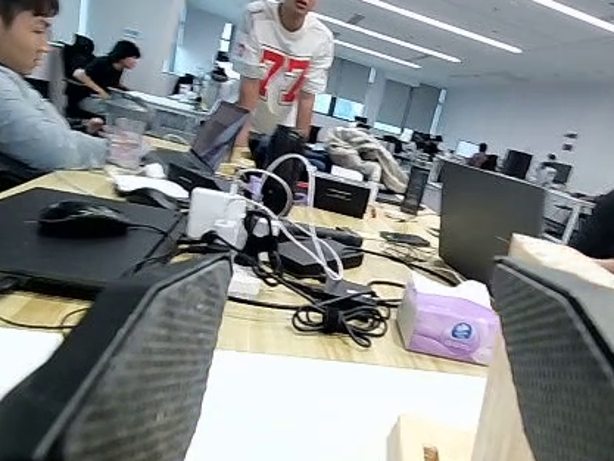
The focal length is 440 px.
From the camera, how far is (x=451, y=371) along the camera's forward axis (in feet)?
1.784

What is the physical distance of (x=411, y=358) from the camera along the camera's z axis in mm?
561

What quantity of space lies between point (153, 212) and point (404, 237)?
2.105 feet

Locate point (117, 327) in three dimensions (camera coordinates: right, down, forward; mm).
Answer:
(-26, 14, 66)

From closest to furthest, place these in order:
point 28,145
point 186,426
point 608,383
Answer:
point 608,383 → point 186,426 → point 28,145

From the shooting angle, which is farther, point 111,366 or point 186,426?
point 186,426

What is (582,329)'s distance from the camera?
6.0 cm

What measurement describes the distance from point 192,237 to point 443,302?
16.15 inches

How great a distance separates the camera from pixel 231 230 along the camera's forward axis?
70.7 centimetres

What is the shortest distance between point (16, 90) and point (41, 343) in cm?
86.1

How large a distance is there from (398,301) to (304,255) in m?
0.180

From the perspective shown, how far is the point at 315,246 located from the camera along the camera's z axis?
816mm

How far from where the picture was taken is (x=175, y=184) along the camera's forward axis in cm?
118.2

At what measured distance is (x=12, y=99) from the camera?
106.7 centimetres

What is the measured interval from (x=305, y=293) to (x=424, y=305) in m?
0.192

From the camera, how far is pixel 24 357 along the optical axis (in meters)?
0.421

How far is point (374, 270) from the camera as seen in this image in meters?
0.893

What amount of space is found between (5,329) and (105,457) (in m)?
0.475

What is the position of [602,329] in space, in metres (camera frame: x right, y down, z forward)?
(0.042, 0.014, 0.058)

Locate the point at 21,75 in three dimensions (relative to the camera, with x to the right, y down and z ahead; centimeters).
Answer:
(-69.9, -37.9, 123.2)

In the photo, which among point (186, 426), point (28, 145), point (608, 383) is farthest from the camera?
point (28, 145)

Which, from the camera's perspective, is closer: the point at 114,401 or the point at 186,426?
the point at 114,401
